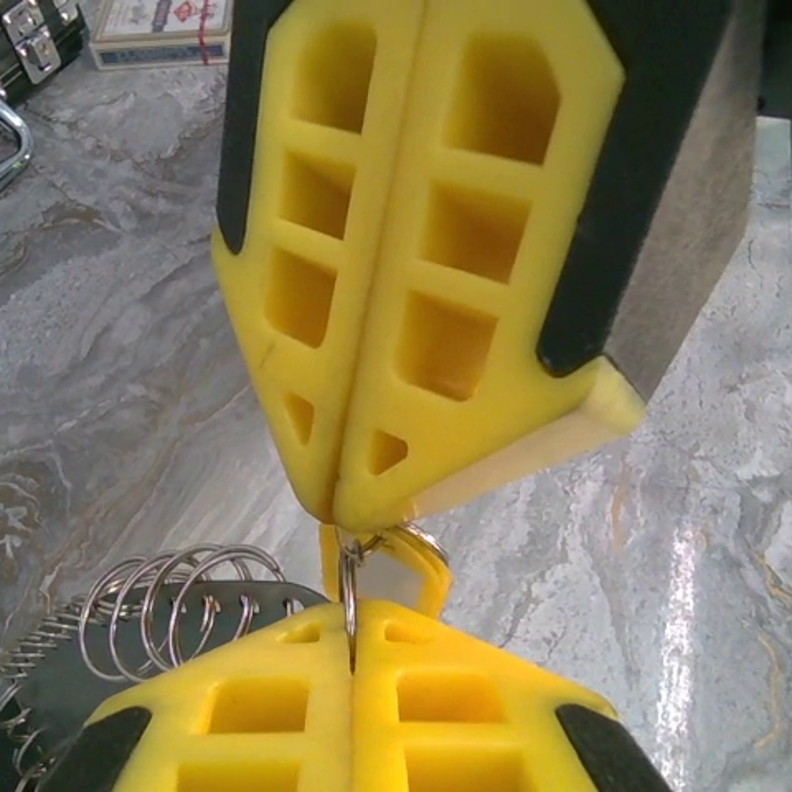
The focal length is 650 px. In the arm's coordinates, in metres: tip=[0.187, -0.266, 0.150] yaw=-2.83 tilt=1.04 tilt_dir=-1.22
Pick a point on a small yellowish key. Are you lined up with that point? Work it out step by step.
Small yellowish key: pixel (429, 560)
Spot straight below the gripper: (373, 742)
Offset right in the image ≈ 0.013 m
Offset up in the image ≈ 0.013 m
Image right, in the arm's axes = (cos(yaw), sin(yaw)) = (cos(-2.83), sin(-2.83)) = (-0.952, -0.307)
Image up, in the arm's axes = (-sin(yaw), cos(yaw)) = (0.307, -0.952)
Move = offset right * image right + offset up * image up = 0.013 * (-0.952, -0.307) + 0.013 * (0.307, -0.952) = (-0.008, -0.016) m
New position = tip + move = (0.187, -0.266) + (-0.008, -0.016) = (0.179, -0.282) m
Length of the move = sqrt((-0.008)^2 + (-0.016)^2) = 0.018 m
Lined up (within 0.02 m)? 0.018 < 0.02, so yes
